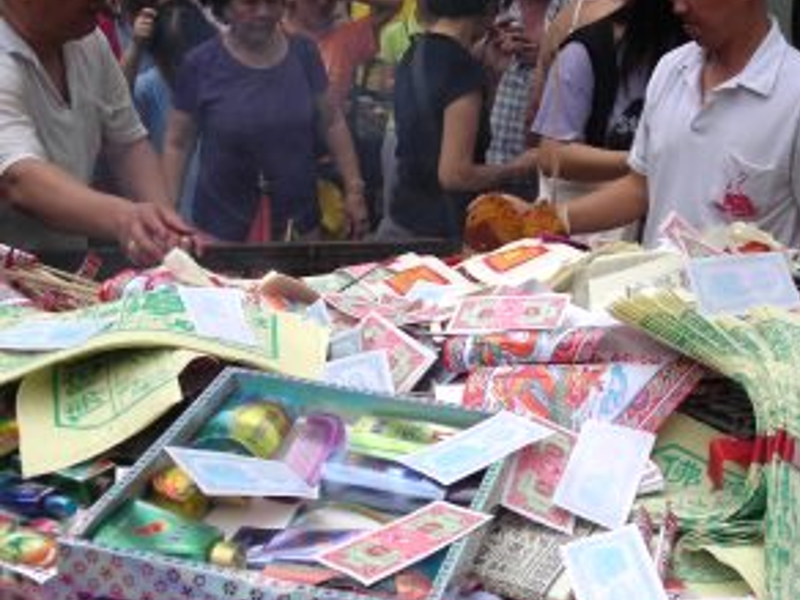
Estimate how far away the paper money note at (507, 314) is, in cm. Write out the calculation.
Endpoints: (451, 315), (569, 308)
Physical size ≈ 17.0 cm
Apparent size = √((569 − 451)² + (315 − 308)²) = 118 px
Focal length ≈ 1370 px
Distance = focal length × physical size ÷ apparent size = 1370 × 17.0 ÷ 118 = 197.4 cm
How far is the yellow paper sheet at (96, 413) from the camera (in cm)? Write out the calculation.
Endpoints: (14, 408), (201, 356)
Physical size ≈ 23.1 cm
Apparent size = √((201 − 14)² + (408 − 356)²) = 194 px
Distance = focal length × physical size ÷ apparent size = 1370 × 23.1 ÷ 194 = 163.1 cm
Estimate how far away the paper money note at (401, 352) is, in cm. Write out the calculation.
Endpoints: (358, 322), (430, 369)
Physical size ≈ 12.1 cm
Apparent size = √((430 − 358)² + (369 − 322)²) = 86 px
Distance = focal length × physical size ÷ apparent size = 1370 × 12.1 ÷ 86 = 192.8 cm
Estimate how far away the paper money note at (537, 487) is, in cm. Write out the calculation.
Endpoints: (548, 426), (548, 528)
Physical size ≈ 12.0 cm
Apparent size = 528 − 426 = 102 px
Distance = focal length × physical size ÷ apparent size = 1370 × 12.0 ÷ 102 = 161.2 cm
